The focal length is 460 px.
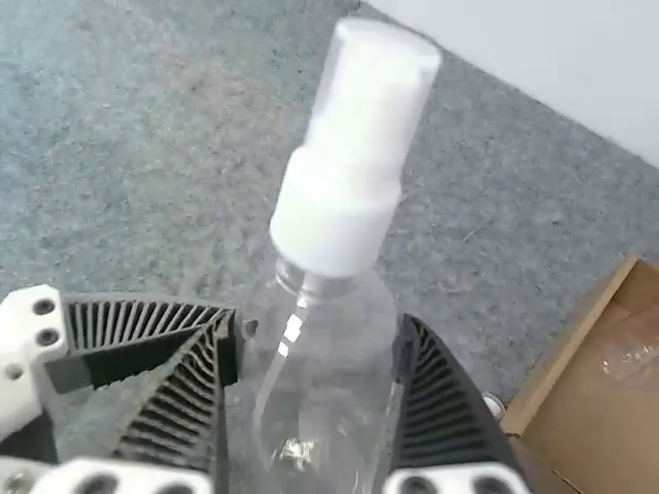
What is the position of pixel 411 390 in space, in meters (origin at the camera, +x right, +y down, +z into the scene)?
(0.016, 0.031, 0.100)

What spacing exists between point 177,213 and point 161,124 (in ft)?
0.332

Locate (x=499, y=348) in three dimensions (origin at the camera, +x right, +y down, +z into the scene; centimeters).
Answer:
(11.2, 7.0, 32.5)

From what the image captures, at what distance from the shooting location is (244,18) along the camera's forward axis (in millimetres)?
500

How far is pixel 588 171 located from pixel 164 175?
0.367 meters

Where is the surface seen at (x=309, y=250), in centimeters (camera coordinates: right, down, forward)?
(-0.6, 0.1, 9.3)

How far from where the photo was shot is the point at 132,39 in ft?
1.563

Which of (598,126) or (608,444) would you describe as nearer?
(608,444)

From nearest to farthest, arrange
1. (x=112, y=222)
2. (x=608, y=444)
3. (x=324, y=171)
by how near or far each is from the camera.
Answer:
1. (x=324, y=171)
2. (x=608, y=444)
3. (x=112, y=222)

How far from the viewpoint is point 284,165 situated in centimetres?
40.0

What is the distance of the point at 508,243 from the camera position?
1.212ft

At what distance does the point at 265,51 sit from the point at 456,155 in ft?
0.730

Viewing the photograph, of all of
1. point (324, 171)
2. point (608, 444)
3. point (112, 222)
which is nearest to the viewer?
point (324, 171)

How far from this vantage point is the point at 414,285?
0.347 m

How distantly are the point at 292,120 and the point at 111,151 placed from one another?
15.8 centimetres

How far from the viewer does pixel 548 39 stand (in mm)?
414

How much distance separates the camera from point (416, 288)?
34.6 cm

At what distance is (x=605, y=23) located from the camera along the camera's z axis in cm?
37.5

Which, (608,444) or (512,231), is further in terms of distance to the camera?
(512,231)

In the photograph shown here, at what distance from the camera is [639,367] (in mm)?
322

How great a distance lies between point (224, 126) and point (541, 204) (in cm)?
28.4

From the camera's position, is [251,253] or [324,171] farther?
[251,253]

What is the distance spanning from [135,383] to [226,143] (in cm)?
21.2
